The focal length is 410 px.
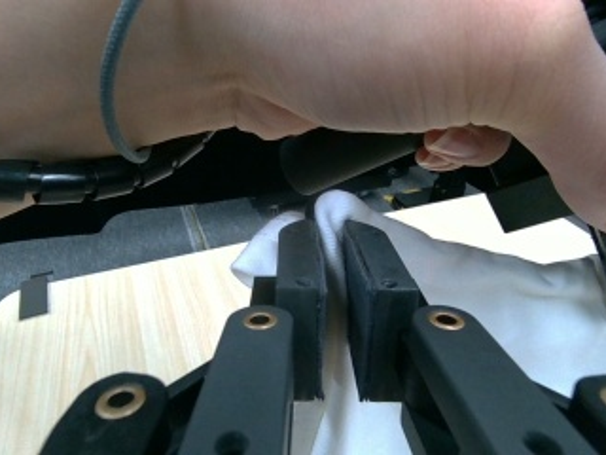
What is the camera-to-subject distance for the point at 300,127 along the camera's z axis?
3.70 inches

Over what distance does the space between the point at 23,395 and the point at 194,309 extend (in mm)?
128

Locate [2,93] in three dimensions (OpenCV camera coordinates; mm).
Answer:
(-65, -29, 87)

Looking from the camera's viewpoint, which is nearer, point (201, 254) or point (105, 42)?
point (105, 42)

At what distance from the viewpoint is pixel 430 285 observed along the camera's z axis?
5.78 inches

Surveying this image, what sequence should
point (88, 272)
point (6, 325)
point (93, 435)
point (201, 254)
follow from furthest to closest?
point (88, 272) > point (201, 254) > point (6, 325) > point (93, 435)

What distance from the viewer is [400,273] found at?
0.10 metres

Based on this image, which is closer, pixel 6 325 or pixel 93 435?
pixel 93 435

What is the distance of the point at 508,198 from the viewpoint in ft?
0.38

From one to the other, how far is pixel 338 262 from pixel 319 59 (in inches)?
2.57

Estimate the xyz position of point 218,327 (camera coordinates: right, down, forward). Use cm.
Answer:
(-6.7, 7.9, 32.7)

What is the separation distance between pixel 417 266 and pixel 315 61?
0.10 metres

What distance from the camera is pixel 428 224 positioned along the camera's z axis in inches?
18.50

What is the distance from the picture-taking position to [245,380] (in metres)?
0.07

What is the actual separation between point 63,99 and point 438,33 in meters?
0.08

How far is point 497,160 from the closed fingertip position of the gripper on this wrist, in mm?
54

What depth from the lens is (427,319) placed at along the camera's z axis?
88 millimetres

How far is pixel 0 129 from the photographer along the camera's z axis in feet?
0.24

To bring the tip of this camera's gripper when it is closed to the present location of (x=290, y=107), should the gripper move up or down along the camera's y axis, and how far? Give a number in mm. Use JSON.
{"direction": "up", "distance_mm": 29}

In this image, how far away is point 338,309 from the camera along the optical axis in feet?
0.37

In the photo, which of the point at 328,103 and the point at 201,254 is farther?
the point at 201,254

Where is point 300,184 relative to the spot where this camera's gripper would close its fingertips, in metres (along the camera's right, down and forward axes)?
(-0.006, -0.022, 0.037)

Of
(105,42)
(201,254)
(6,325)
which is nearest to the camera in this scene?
(105,42)

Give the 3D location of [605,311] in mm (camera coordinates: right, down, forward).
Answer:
(112, 31, 155)

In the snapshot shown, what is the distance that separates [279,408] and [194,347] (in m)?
0.27

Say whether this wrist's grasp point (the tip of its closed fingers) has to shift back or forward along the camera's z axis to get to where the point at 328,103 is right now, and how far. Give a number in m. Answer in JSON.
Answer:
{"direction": "back", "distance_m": 0.044}
